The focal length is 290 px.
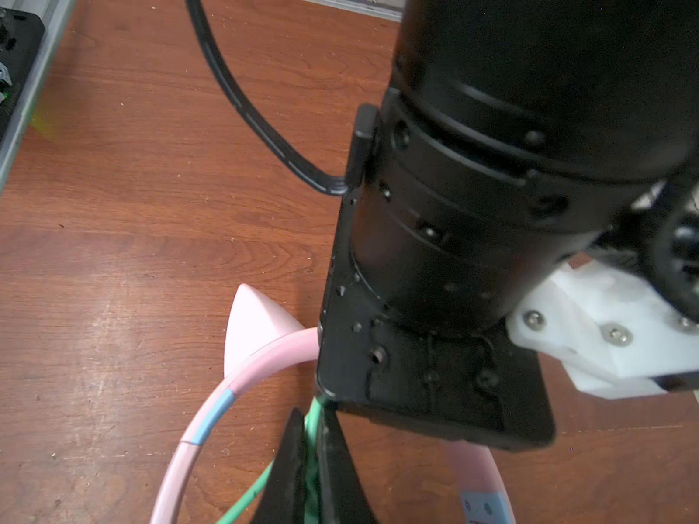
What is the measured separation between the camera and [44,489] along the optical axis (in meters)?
0.17

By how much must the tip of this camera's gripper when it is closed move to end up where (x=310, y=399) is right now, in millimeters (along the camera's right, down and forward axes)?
(-20, 59, 151)

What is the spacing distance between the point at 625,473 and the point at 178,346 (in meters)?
0.43

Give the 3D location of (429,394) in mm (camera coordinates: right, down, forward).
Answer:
(21, 35, 87)

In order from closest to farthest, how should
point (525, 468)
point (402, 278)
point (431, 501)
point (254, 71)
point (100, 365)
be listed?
point (402, 278) → point (100, 365) → point (431, 501) → point (525, 468) → point (254, 71)

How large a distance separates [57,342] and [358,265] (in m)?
0.25

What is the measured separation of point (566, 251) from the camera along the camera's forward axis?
0.07 m

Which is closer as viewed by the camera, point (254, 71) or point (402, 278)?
point (402, 278)

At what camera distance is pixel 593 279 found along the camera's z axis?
0.12m

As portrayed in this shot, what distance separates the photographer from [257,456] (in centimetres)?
22.0

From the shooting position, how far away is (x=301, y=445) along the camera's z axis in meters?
0.07

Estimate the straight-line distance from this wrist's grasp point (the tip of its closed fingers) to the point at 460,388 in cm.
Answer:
4.7

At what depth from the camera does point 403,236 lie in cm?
7.2

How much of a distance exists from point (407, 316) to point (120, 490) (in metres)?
0.24

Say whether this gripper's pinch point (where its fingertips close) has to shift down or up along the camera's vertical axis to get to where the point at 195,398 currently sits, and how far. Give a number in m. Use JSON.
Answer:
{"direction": "down", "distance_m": 0.051}

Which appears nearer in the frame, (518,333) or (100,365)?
(518,333)

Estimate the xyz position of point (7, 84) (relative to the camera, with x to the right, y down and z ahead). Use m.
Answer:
(-0.314, -0.154, 0.226)

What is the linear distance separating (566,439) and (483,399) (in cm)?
30.4

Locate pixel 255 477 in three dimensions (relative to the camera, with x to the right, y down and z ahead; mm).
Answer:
(-71, 151, 216)

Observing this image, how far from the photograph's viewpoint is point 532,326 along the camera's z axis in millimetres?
97

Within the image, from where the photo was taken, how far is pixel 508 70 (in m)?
0.04

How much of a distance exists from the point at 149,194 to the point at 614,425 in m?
0.50

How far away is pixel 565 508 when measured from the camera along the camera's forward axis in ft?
0.95

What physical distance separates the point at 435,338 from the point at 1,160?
371 mm

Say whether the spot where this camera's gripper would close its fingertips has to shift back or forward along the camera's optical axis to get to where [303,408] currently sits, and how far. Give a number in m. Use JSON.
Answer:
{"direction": "forward", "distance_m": 0.147}

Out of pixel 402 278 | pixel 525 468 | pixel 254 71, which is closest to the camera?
pixel 402 278

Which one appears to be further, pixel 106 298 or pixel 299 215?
pixel 299 215
